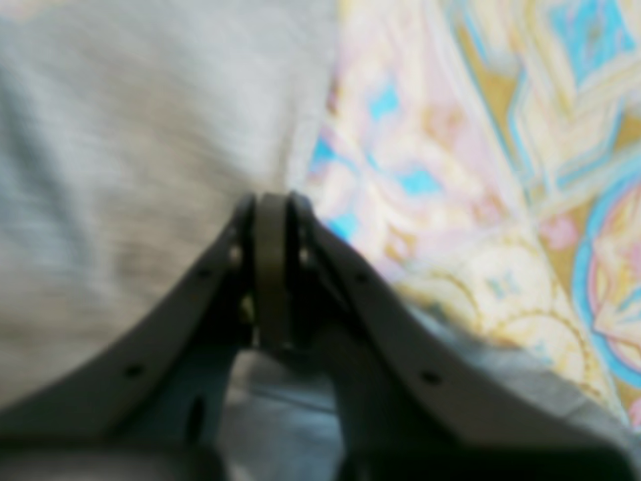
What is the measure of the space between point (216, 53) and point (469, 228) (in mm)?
115

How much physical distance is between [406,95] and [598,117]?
0.216ft

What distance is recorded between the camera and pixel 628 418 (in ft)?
0.478

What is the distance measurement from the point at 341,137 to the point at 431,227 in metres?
0.047

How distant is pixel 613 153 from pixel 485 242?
2.06 inches

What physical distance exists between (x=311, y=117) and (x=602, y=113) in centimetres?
10.1

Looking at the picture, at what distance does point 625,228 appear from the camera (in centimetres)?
14.1

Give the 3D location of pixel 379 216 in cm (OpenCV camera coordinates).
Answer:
(2.1, -0.9, 14.0)

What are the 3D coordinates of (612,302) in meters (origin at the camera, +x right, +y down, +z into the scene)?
(0.104, 0.022, 0.143)

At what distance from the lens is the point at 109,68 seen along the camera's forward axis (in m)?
0.127

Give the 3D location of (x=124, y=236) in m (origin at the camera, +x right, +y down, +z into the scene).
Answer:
(-0.073, -0.002, 0.129)

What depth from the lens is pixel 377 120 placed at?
137 millimetres

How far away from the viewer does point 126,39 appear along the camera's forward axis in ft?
0.433

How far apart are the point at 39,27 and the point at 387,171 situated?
0.147 meters

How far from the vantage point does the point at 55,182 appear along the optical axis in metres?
0.124

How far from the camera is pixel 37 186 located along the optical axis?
12.4 cm

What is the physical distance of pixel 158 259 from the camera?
13.0 centimetres

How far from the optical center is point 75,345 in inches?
5.01
